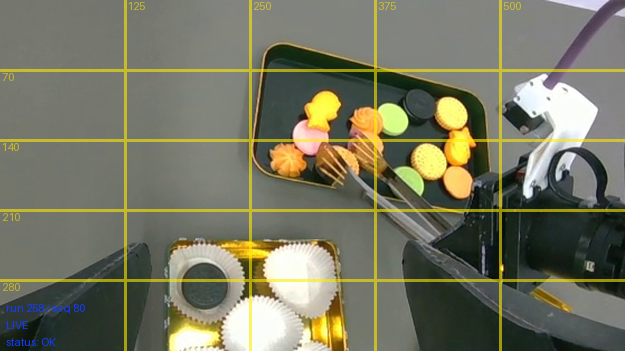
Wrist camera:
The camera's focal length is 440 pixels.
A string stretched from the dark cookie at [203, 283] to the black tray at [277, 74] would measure 280 mm.
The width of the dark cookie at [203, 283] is 45 mm.
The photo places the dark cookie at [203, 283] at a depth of 432 mm.
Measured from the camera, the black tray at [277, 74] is 554 mm away.
